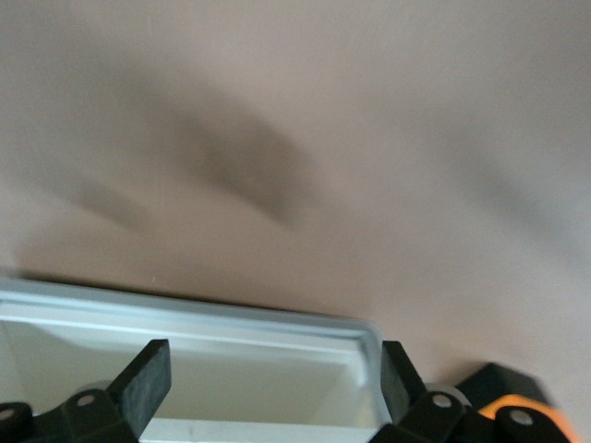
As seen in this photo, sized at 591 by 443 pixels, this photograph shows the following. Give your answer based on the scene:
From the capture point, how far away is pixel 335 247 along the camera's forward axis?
237mm

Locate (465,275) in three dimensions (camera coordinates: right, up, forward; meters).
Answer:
(0.122, -0.037, 0.260)

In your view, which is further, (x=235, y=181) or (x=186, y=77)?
(x=235, y=181)

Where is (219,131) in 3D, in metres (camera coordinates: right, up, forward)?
(-0.041, 0.049, 0.185)

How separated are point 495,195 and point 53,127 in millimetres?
250

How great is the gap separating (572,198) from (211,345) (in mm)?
256

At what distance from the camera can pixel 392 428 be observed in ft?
0.28

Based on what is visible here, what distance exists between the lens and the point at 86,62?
16.1cm

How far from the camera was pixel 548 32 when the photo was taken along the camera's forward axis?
6.46 inches

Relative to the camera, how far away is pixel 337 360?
27.7cm

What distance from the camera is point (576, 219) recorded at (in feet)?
0.77

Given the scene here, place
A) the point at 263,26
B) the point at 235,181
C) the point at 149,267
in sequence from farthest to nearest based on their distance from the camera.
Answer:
1. the point at 149,267
2. the point at 235,181
3. the point at 263,26

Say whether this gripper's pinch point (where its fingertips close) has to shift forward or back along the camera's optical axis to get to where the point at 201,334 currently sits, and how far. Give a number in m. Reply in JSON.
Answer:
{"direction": "forward", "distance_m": 0.079}

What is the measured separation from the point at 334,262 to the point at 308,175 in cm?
7.1

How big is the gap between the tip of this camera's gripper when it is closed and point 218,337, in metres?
0.09

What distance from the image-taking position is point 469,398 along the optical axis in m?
0.34

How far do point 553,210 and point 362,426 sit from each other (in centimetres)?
19.2

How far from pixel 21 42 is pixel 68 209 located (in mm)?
88

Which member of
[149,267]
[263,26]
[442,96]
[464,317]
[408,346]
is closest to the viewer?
[263,26]

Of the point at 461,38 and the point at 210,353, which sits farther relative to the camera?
the point at 210,353

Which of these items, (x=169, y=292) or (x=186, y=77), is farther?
(x=169, y=292)

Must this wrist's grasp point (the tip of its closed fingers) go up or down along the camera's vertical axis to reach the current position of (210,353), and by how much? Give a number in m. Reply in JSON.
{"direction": "down", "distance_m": 0.030}

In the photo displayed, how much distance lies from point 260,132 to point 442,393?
142 millimetres

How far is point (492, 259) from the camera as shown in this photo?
0.25 meters

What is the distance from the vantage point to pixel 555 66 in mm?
173

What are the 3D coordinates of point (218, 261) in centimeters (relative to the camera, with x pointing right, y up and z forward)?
(-5.3, -2.4, 23.8)

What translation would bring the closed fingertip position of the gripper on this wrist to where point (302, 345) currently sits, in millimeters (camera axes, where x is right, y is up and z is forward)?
(13, -25, 96)
